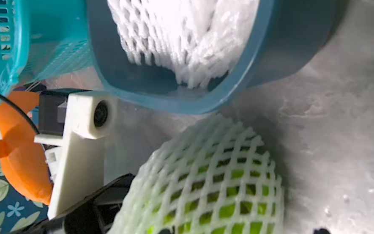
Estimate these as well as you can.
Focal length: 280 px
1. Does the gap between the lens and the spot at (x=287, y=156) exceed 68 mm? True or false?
true
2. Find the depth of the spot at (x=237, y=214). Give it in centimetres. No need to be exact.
Around 13 cm.
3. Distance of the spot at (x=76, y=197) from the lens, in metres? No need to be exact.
0.24 m or so.
